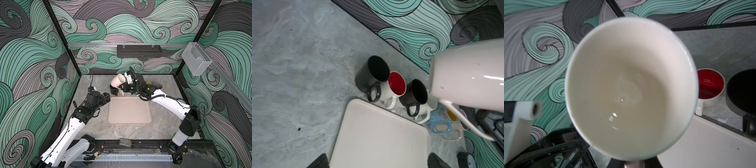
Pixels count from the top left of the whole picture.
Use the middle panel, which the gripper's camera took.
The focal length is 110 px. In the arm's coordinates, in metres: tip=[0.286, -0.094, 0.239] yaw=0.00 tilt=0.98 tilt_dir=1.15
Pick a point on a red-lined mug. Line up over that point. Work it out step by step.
Red-lined mug: pixel (397, 83)
Spot straight below the gripper: (329, 150)
Gap right in the picture ≈ 0.202 m
Gap up in the picture ≈ 0.210 m
Picture right, in the arm's axes = (cos(yaw), sin(yaw)) = (cos(0.00), sin(0.00)) = (1.000, 0.000)
Picture up, in the arm's axes = (-sin(yaw), cos(yaw)) = (0.000, 1.000)
Move = gap right × picture right + gap up × picture up = 0.202 × (1.000, 0.000) + 0.210 × (0.000, 1.000) = (0.202, 0.210) m
Target = tip + move = (0.286, -0.094) + (0.202, 0.210) = (0.488, 0.116) m
Distance to move = √(0.202² + 0.210²) = 0.291 m
Lined up before moving (within 0.02 m)? 0.291 ≥ 0.02, so no
